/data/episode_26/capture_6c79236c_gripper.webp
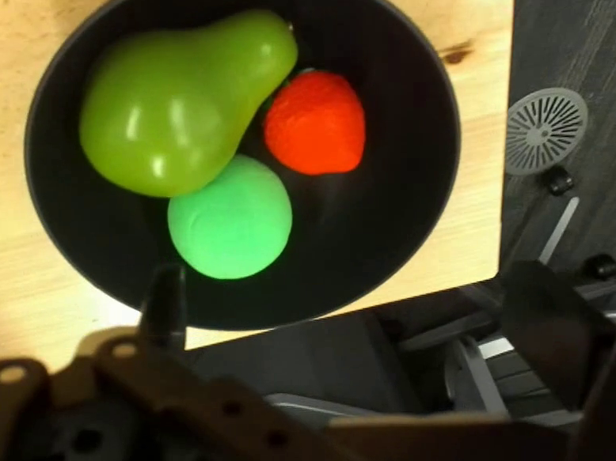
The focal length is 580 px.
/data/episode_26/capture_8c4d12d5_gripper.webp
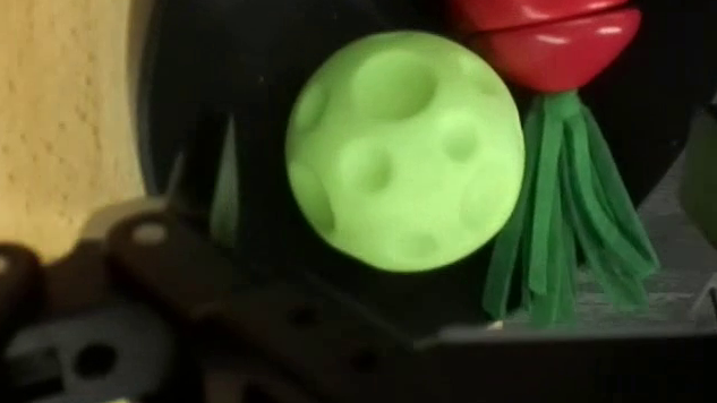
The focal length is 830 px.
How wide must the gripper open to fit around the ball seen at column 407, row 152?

I'd estimate 6.3 cm.

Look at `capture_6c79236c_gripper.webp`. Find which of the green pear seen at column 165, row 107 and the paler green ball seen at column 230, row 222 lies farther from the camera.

It's the paler green ball.

